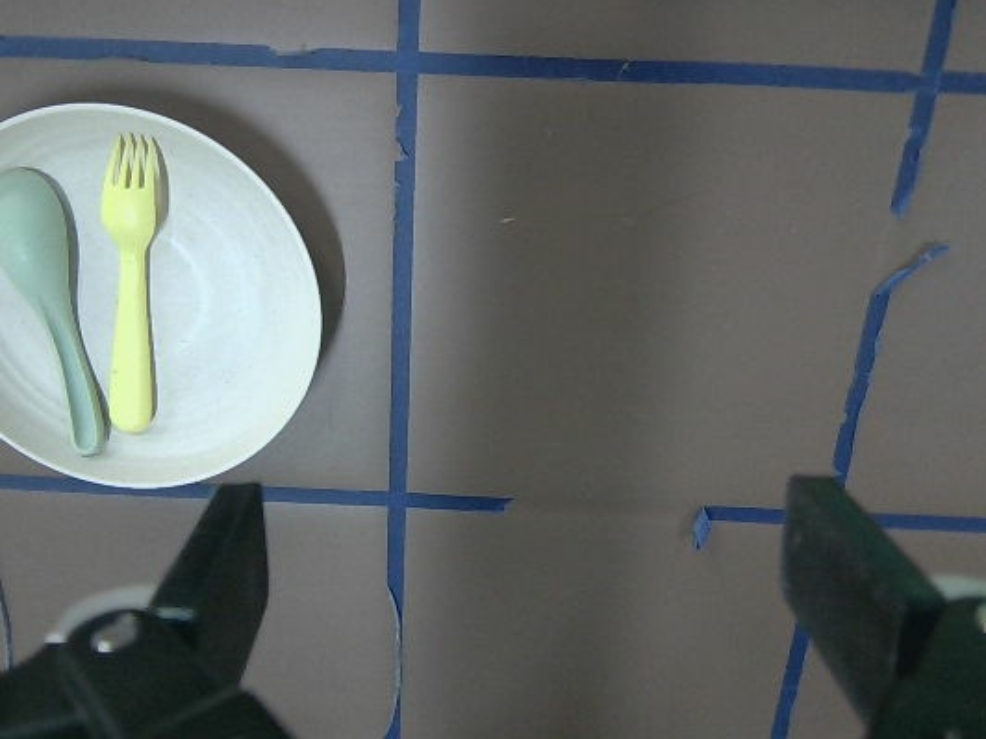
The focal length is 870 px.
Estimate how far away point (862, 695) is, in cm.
11.5
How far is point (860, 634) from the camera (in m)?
0.116
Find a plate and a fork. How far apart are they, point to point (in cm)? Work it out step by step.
Plate: pixel (232, 284), depth ≈ 44.0 cm
Fork: pixel (134, 169), depth ≈ 41.1 cm
Gap in the image plane ≈ 6.7 cm
Depth gap = 44.0 - 41.1 = 2.9 cm
Total distance = sqrt(gap in the image plane^2 + depth gap^2) = sqrt(6.7^2 + 2.9^2) = 7.3 cm
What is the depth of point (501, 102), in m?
0.407
